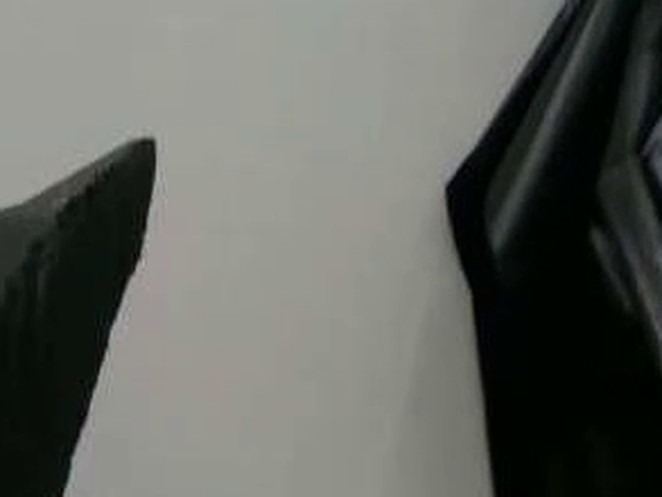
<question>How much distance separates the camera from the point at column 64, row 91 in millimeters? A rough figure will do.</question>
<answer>Maybe 298 millimeters.</answer>
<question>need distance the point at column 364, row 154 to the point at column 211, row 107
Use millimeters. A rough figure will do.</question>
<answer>roughly 74 millimeters</answer>
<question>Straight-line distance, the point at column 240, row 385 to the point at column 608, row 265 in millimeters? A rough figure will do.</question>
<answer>It comes to 180 millimeters.</answer>
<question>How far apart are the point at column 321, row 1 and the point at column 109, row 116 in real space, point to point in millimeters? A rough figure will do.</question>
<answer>It comes to 101 millimeters.</answer>
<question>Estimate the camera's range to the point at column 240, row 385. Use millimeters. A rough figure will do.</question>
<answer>336 millimeters or so.</answer>
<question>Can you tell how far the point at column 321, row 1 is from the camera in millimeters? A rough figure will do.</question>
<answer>The depth is 332 millimeters.</answer>
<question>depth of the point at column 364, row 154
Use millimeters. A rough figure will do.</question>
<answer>It's 346 millimeters away.</answer>
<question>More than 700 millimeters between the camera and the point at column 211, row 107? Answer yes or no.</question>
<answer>No</answer>
